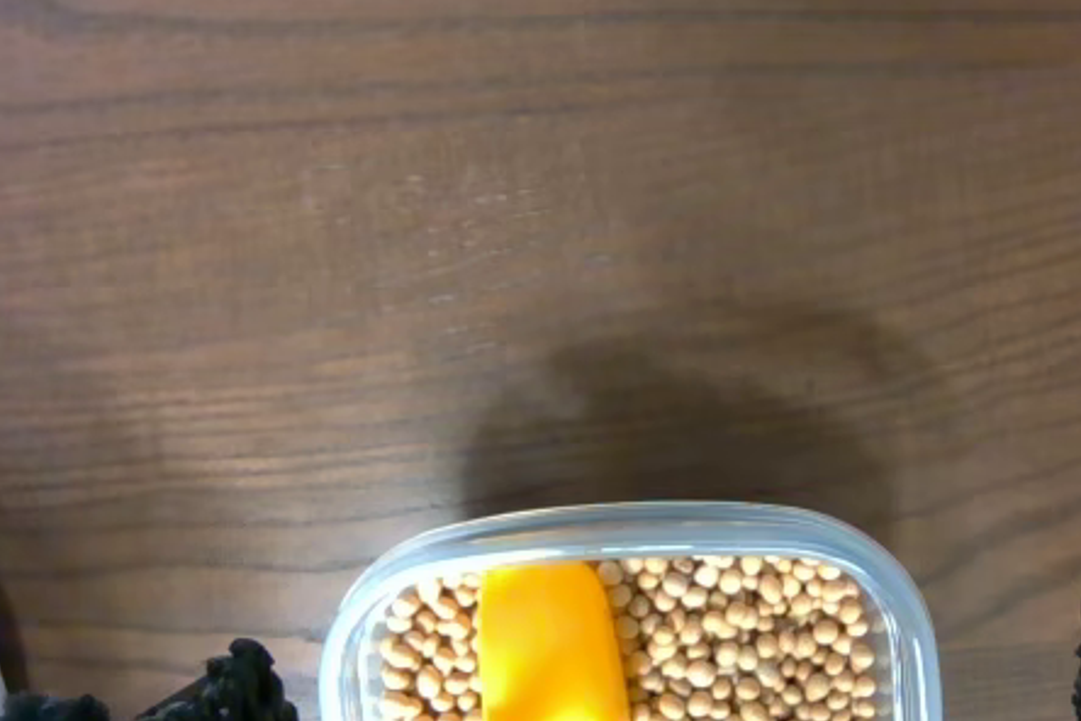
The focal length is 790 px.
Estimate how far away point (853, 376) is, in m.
0.26
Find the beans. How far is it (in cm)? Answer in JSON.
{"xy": [734, 692], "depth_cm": 22.3}
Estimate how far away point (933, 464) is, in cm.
26.4
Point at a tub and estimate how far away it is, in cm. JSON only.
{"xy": [906, 634], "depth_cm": 19.9}
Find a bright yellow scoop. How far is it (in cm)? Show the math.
Pixel: (546, 683)
Edge pixels: (481, 704), (630, 710)
Size in pixels = √((630 - 481)² + (710 - 704)²) = 149 px
True size ≈ 3.8 cm
Distance = focal length · true size / size in pixels = 790 · 3.8 / 149 = 20.1 cm
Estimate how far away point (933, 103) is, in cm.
24.9
